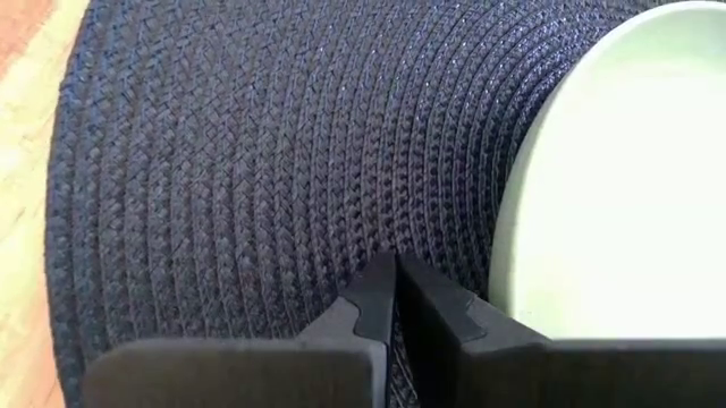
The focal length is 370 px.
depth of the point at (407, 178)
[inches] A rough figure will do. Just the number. 4
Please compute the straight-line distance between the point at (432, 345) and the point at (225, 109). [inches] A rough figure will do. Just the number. 3
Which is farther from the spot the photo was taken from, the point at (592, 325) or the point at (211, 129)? point at (592, 325)
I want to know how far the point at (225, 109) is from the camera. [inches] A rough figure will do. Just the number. 4
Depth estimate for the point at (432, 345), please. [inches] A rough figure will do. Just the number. 3
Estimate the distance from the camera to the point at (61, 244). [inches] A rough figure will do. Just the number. 3
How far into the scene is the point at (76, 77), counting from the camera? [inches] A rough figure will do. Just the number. 3
